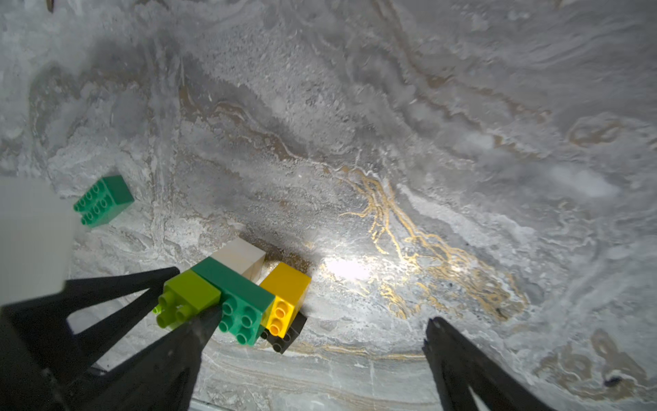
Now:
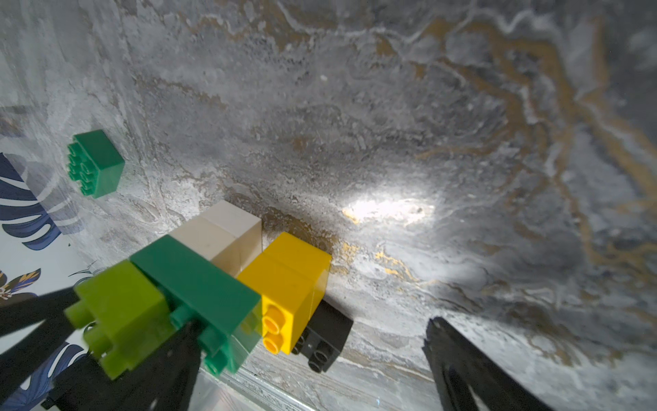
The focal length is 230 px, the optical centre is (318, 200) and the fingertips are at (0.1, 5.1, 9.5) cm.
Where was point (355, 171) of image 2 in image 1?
[311, 219]
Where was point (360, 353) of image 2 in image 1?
[307, 343]
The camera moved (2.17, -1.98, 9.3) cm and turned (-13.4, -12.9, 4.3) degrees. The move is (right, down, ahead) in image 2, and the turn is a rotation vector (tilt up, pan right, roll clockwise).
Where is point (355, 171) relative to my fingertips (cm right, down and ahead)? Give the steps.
In image 1: (311, 219)
Lens distortion: small
Without the rotation = (311, 219) rotated by (13.4, 12.9, -4.3) degrees = (363, 163)
Shift in x = 363 - 355 = 8 px, too small to triangulate
Depth by eye ~ 9.6 cm
Right of the camera = (x - centre x) * depth / focal length = (355 - 318) * 9.6 / 230 = 1.5 cm
Down from the camera = (y - centre y) * depth / focal length = (171 - 200) * 9.6 / 230 = -1.2 cm
From the fingertips = (right, down, depth) - fingertips = (1.5, -1.2, 9.6) - (0.1, 5.1, 9.5) = (1.4, -6.3, 0.1) cm
Between the fingers? no
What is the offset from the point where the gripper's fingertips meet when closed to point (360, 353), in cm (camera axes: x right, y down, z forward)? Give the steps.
In image 1: (307, 343)
Lens distortion: small
Without the rotation = (307, 343) rotated by (13.4, 12.9, -4.3) degrees = (366, 277)
Shift in y = 277 - 353 = -76 px
Pixels from centre = 277 - 200 = 77 px
Depth = (focal length * move down - pixels from centre * move ahead) / shift = (230 * (-1.98) - 77 * 9.3) / (-76) = (-455.4 - 716.1) / (-76) = -1171.5 / (-76) = 15.4 cm
Right of the camera ~ 2.8 cm
Down from the camera ~ 9.6 cm
From the fingertips = (right, down, depth) - fingertips = (2.8, 9.6, 15.4) - (0.1, 5.1, 9.5) = (2.7, 4.5, 5.9) cm
Between the fingers? no
